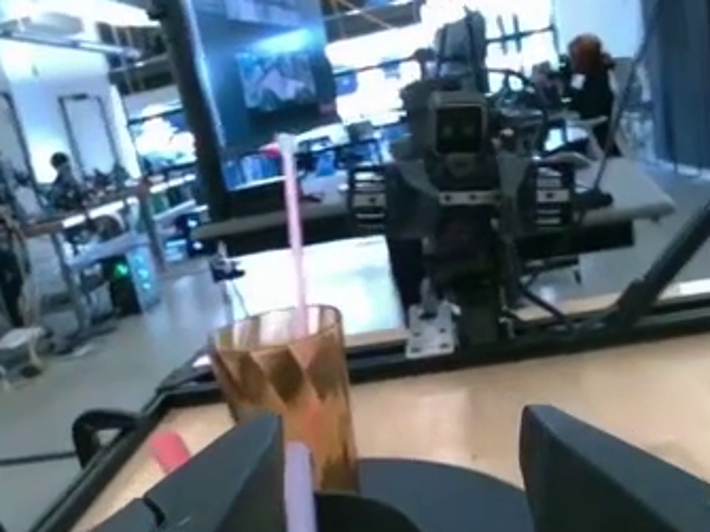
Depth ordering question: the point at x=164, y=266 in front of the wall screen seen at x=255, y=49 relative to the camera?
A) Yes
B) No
B
